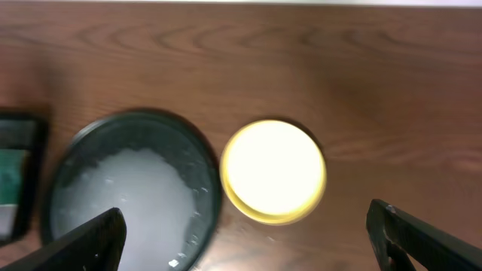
the yellow plate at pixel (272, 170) offset from the jaw tips along pointing direction: 0.330 m.
the yellow plate left/right of gripper: Right.
